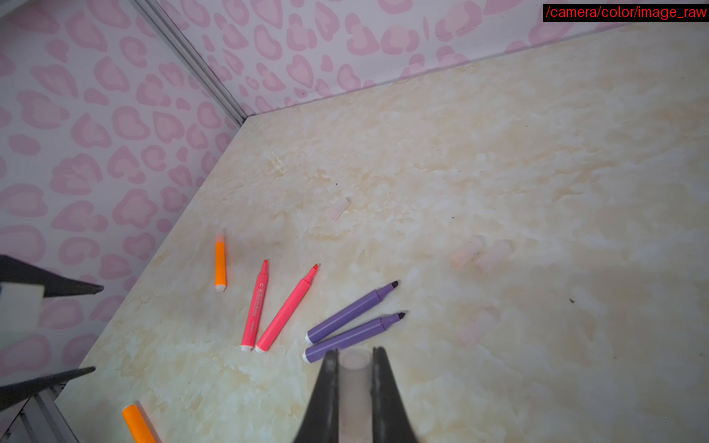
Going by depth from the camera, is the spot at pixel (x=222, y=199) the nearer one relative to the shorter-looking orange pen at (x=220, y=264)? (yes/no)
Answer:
No.
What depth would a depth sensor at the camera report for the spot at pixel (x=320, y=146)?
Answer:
The spot at pixel (x=320, y=146) sits about 50.5 cm away.
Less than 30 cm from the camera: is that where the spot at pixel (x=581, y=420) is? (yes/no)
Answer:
Yes.
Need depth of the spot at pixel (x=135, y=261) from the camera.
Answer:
It's roughly 60.3 cm from the lens.
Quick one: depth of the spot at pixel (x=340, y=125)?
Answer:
Maybe 51.2 cm.
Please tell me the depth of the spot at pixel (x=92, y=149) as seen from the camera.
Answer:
53.2 cm or so.
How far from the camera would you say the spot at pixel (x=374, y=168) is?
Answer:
That's 40.6 cm.
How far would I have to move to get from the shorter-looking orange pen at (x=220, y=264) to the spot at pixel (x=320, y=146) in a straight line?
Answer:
Estimated: 27.9 cm.
